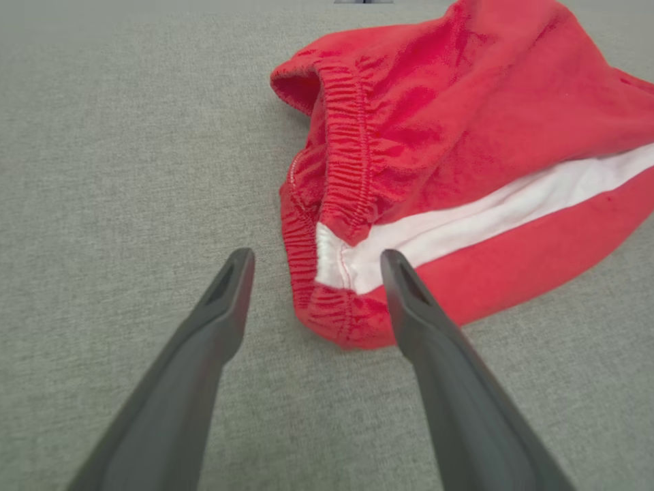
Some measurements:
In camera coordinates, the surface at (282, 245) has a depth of 6 in.
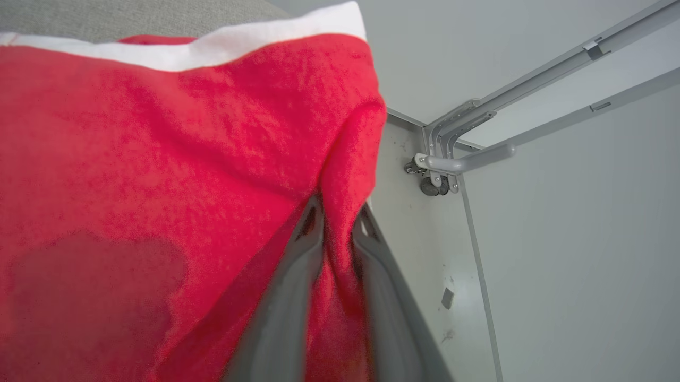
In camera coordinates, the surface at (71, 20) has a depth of 5 in.
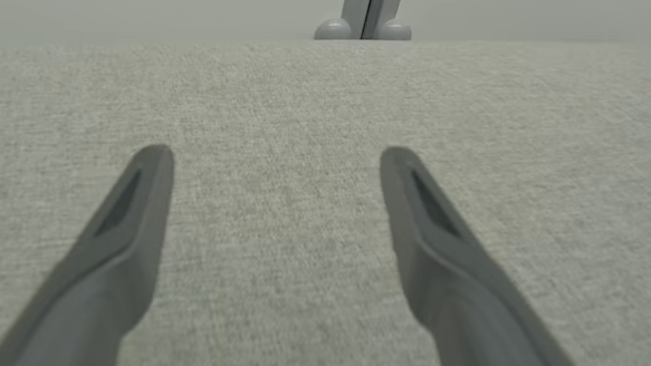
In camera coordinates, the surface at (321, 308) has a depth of 5 in.
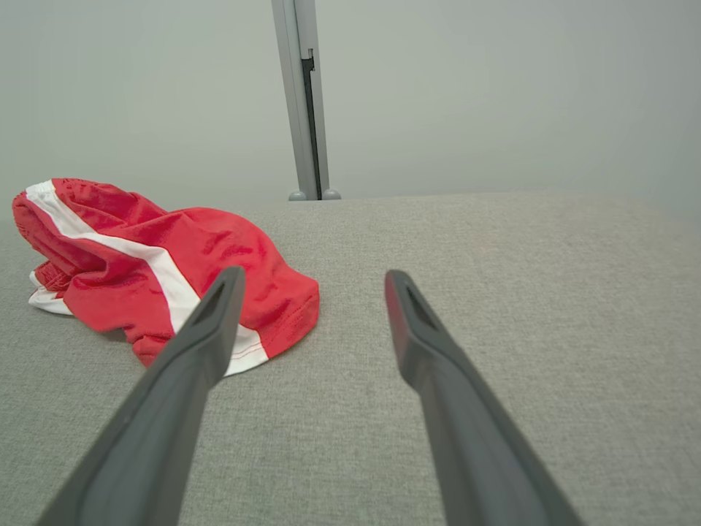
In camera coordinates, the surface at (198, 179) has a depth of 28 in.
